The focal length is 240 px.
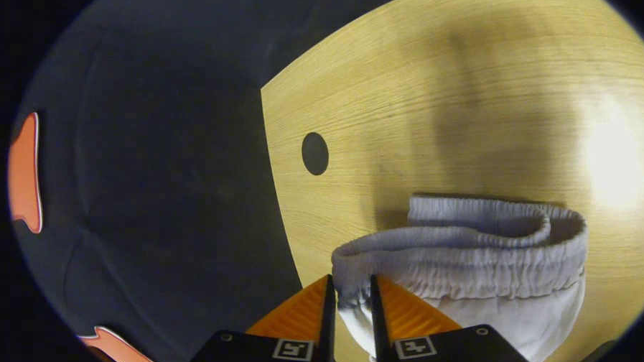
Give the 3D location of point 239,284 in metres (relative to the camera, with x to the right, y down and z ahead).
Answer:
(-0.133, 0.181, 0.311)

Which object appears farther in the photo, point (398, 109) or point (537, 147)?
point (398, 109)

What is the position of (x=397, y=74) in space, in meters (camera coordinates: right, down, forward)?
(0.061, -0.102, 0.167)

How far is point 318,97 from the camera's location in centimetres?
25.8

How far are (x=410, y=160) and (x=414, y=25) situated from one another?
0.134 meters

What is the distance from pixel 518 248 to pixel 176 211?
0.358m

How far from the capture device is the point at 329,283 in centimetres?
12.9

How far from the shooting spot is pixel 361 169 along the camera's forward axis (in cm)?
22.4

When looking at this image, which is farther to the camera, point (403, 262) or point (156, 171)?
point (156, 171)

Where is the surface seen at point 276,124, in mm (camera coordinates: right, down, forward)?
(-75, -102, 354)

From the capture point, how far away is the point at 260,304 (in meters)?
0.328

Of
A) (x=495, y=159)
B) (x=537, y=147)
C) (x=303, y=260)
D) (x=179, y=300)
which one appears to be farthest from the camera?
(x=303, y=260)

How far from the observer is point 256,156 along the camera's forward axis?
0.369 meters

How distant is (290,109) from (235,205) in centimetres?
17.9

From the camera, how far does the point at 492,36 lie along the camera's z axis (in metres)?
0.092

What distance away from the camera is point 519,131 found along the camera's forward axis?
101 millimetres

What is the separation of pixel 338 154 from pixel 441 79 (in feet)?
0.460

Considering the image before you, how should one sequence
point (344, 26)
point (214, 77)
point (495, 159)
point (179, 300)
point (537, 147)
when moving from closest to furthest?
point (537, 147), point (495, 159), point (344, 26), point (179, 300), point (214, 77)

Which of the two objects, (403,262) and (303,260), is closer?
(403,262)

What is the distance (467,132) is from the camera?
132 millimetres

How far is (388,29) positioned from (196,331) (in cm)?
49.1

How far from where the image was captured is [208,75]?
0.296 meters

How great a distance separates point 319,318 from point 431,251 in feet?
0.295
